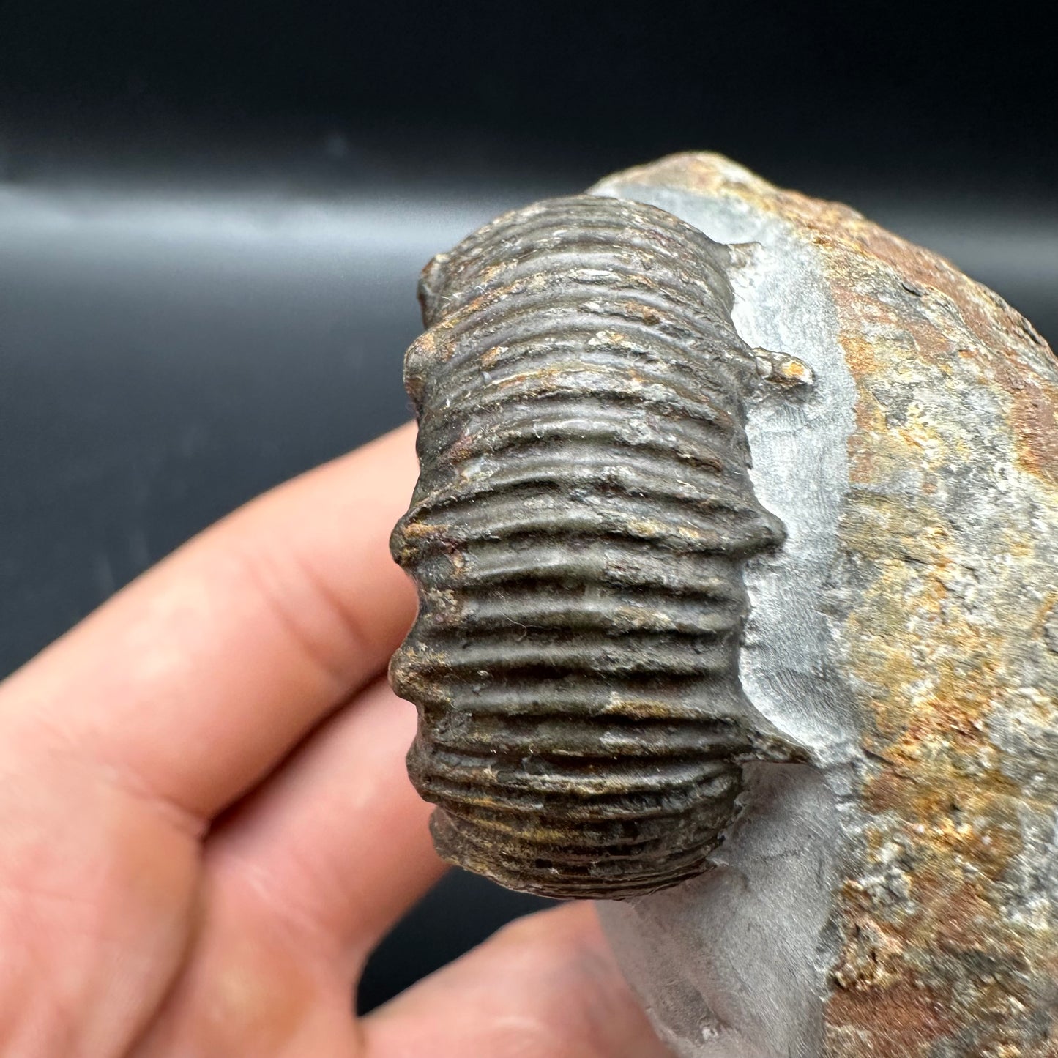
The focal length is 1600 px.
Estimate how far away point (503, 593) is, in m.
0.103
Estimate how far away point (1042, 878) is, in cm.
10.5
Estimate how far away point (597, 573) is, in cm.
10.2
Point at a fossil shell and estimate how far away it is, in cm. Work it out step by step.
Location: (581, 550)
Opposite edges: (575, 894), (586, 196)
Span in pixels = √((586 − 575)² + (894 − 196)²) = 698 px
True span ≈ 4.6 cm
Depth = focal length × true span ÷ span in pixels = 1600 × 4.6 ÷ 698 = 10.5 cm
